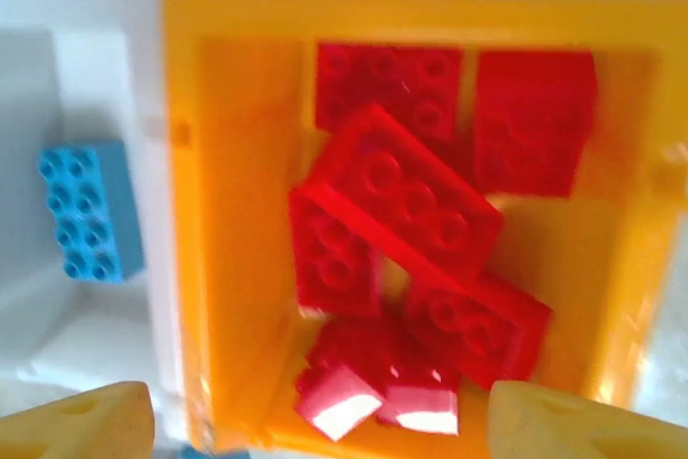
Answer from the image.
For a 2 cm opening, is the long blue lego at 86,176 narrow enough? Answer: No.
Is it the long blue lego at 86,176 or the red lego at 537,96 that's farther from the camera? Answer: The long blue lego.
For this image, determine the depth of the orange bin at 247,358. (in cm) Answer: About 18.2 cm.
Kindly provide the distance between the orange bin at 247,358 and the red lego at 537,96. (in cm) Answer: About 12.8 cm.
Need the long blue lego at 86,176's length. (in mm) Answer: About 65 mm.
